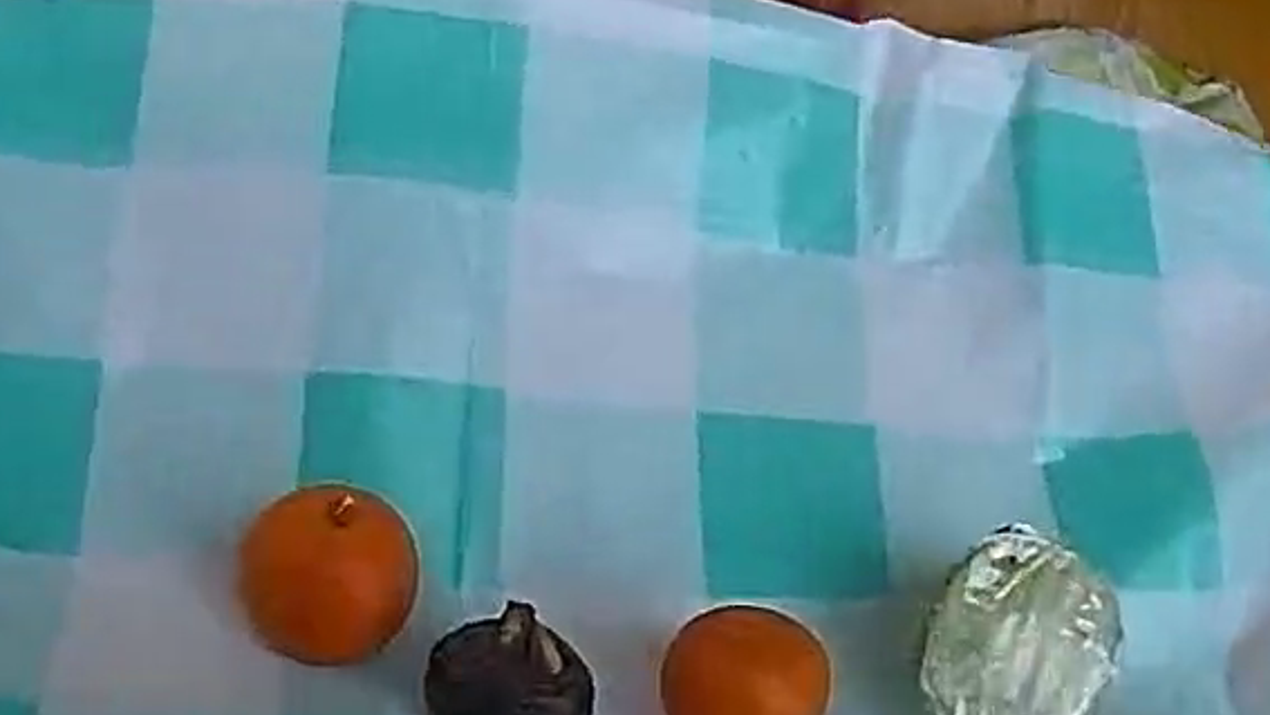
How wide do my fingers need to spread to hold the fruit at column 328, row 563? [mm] about 44 millimetres
